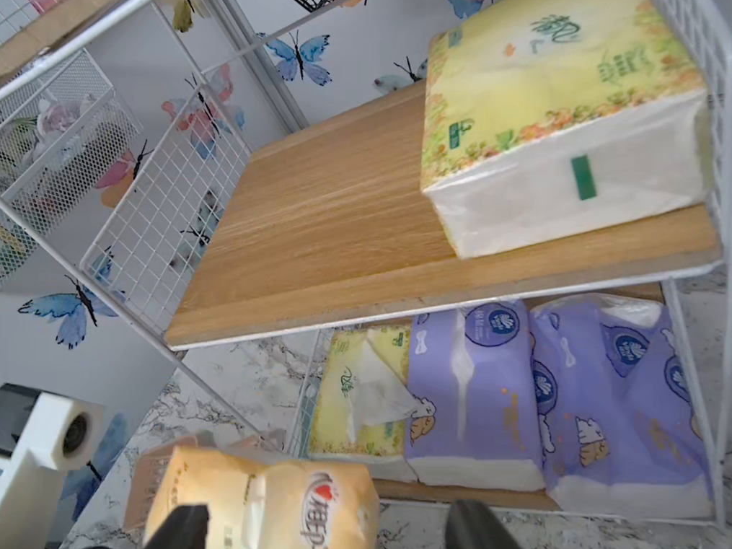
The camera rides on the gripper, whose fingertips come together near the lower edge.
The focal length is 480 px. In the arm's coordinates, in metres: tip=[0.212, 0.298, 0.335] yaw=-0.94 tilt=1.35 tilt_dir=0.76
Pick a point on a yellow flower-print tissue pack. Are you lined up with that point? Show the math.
Yellow flower-print tissue pack: at (567, 116)
Spot straight below the gripper: below the image
Offset right in the image ≈ 0.086 m
Offset up in the image ≈ 0.120 m
Image right, in the arm's axes = (cos(yaw), sin(yaw)) = (cos(-0.94), sin(-0.94)) = (0.590, -0.808)
Image up, in the arm's axes = (-sin(yaw), cos(yaw)) = (0.808, 0.590)
Move = offset right × image right + offset up × image up = 0.086 × (0.590, -0.808) + 0.120 × (0.808, 0.590) = (0.148, 0.001) m
New position = tip + move = (0.212, 0.298) + (0.148, 0.001) = (0.360, 0.299) m
Distance to move = √(0.148² + 0.001²) = 0.148 m
Lined up (within 0.02 m)? 0.148 ≥ 0.02, so no
